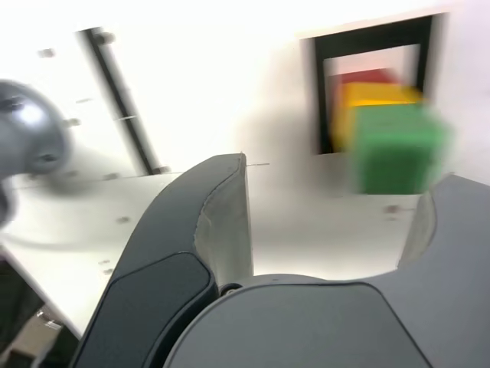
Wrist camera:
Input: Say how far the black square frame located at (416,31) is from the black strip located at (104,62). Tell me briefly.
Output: Roughly 26 centimetres in a straight line.
